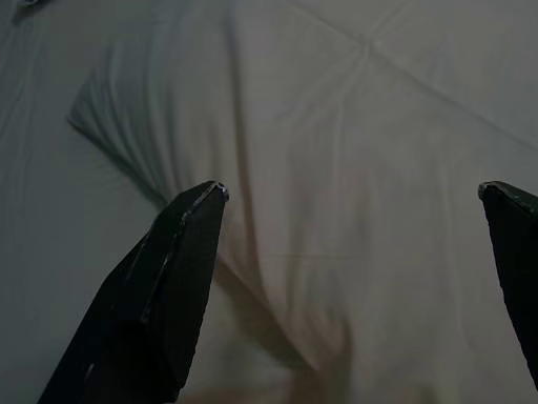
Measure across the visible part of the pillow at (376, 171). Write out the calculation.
Actual span ≈ 23.9 cm
Edge pixels: (251, 287), (504, 54)
Span in the image = √((504 − 251)² + (287 − 54)²) = 344 px
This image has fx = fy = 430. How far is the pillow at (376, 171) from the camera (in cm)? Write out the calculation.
Depth = focal length × actual span ÷ span in the image = 430 × 23.9 ÷ 344 = 29.9 cm
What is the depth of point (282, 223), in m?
0.274
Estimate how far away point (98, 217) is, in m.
0.401
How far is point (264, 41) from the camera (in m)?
0.332
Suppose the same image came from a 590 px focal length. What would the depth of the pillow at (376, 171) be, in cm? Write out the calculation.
Depth = focal length × actual span ÷ span in the image = 590 × 23.9 ÷ 344 = 41.0 cm
